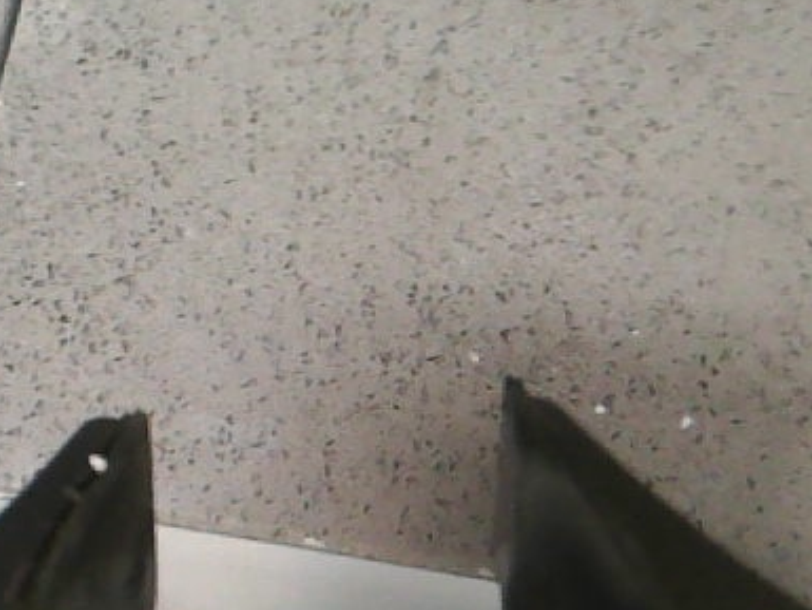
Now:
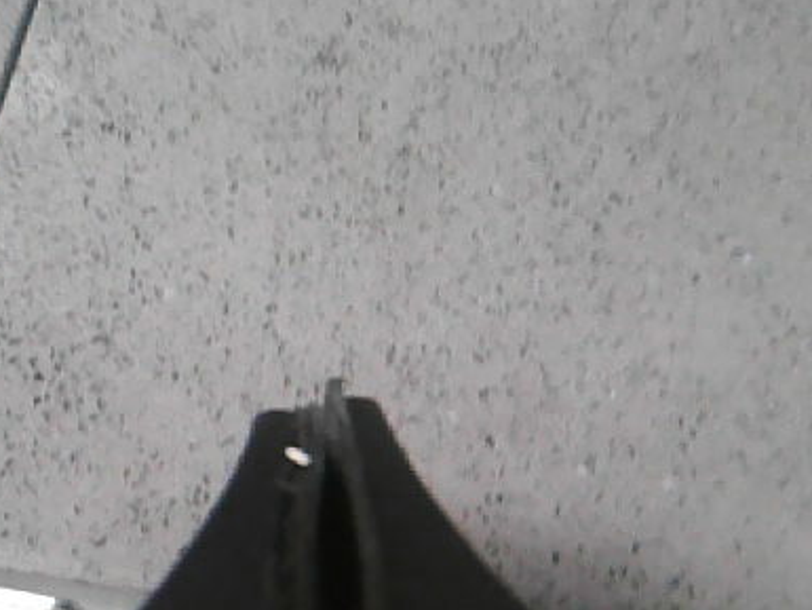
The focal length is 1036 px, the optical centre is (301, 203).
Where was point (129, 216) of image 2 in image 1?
[148, 150]
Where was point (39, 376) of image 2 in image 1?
[63, 318]
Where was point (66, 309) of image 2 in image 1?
[87, 249]
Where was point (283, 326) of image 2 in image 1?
[304, 266]
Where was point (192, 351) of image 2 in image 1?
[214, 292]
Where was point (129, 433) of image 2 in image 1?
[153, 376]
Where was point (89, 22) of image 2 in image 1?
out of view
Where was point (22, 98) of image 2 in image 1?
[34, 22]
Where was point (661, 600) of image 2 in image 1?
hidden
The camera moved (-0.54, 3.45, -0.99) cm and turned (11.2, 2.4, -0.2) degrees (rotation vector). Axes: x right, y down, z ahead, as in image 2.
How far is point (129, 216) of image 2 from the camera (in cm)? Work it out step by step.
Same point in image 1: (148, 150)
Lens distortion: small
Without the rotation = (148, 150) rotated by (-11.2, -2.4, 0.2) degrees = (101, 353)
Parallax in y = 353 - 216 = 137 px
Pixels from centre = 353 - 203 = 150 px
Depth = (focal length × move down - pixels from centre × move ahead) / parallax = (1036 × 3.45 - 150 × (-0.99)) / 137 = (3574.2 - (-148.5)) / 137 = 3722.7 / 137 = 27.2 cm
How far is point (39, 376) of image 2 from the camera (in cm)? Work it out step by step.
Same point in image 1: (63, 318)
Lens distortion: small
Without the rotation = (63, 318) rotated by (-11.2, -2.4, 0.2) degrees = (5, 532)
Parallax in y = 532 - 376 = 156 px
Pixels from centre = 532 - 203 = 329 px
Depth = (focal length × move down - pixels from centre × move ahead) / parallax = (1036 × 3.45 - 329 × (-0.99)) / 156 = (3574.2 - (-325.71)) / 156 = 3899.91 / 156 = 25.0 cm
